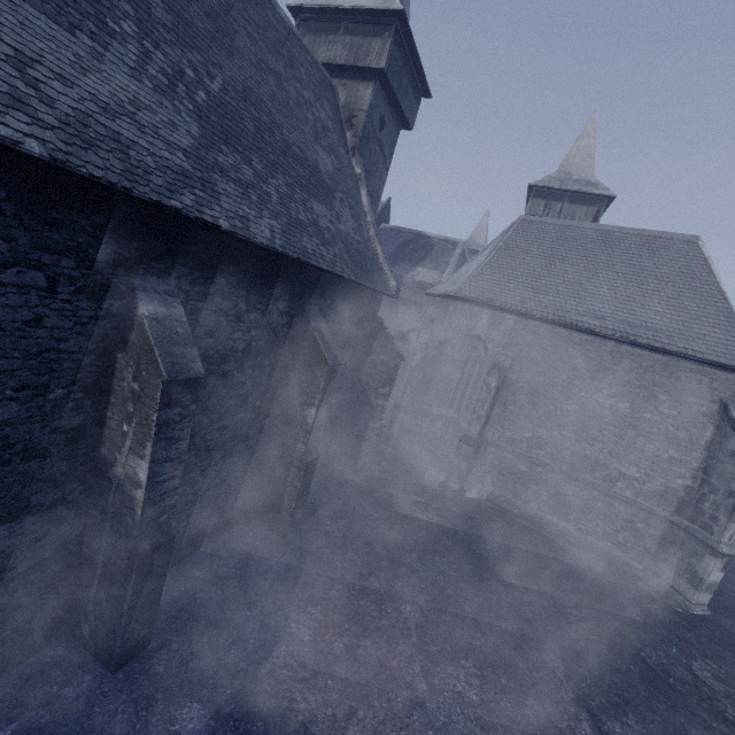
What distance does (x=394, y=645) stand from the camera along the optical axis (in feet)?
24.5

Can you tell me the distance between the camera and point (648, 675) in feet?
28.2

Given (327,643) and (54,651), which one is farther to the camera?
(327,643)

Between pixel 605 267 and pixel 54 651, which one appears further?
pixel 605 267

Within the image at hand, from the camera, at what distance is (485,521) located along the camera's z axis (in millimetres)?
13477

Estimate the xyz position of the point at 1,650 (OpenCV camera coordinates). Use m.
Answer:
(-5.07, 3.93, 5.10)

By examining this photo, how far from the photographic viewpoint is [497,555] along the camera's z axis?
11641mm

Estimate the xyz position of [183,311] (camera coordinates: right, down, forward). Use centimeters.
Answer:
(-277, -84, 553)

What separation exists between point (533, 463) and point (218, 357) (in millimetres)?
12267

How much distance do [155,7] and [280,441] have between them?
331 inches

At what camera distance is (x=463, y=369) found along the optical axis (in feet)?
52.6

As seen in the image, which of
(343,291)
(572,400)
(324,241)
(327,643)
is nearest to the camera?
(327,643)

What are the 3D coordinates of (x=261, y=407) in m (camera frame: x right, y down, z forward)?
(-2.54, 0.95, 8.77)

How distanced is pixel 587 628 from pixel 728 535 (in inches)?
210

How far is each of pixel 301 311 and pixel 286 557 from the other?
6.01 metres

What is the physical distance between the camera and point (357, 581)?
8875mm

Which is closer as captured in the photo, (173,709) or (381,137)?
(173,709)

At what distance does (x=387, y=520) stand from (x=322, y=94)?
1361 centimetres

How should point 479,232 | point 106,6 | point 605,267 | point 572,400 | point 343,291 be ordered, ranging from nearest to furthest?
point 106,6 < point 343,291 < point 572,400 < point 605,267 < point 479,232

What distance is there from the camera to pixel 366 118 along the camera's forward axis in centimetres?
1290

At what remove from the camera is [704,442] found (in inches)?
458

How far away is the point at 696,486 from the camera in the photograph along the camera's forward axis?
458 inches

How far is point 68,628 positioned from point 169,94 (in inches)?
338
